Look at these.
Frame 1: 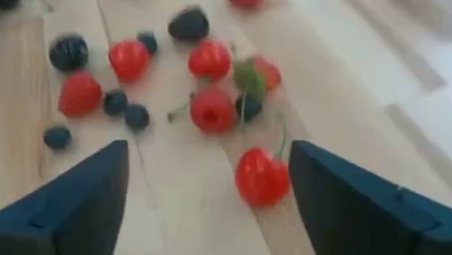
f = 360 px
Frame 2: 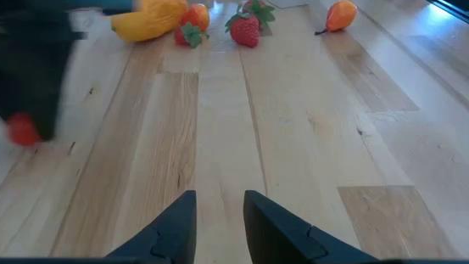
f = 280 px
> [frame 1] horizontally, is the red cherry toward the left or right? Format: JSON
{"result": "left"}
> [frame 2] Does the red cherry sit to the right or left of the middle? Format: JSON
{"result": "left"}
